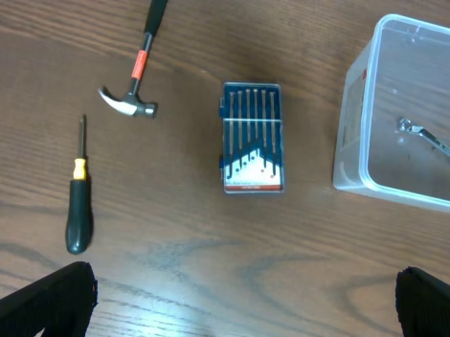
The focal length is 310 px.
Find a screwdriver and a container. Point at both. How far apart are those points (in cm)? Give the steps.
Screwdriver: at (79, 206), depth ≈ 32.2 cm
Container: at (443, 139), depth ≈ 40.8 cm
Difference in the image plane ≈ 44.2 cm
Depth difference = 40.8 - 32.2 = 8.6 cm
Straight-line distance = √(difference in the image plane² + depth difference²) = √(44.2² + 8.6²) = 45.0 cm
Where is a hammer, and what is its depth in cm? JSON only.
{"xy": [131, 105], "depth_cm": 35.2}
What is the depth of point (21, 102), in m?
0.344
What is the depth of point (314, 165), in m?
0.379
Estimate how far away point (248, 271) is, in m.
0.348
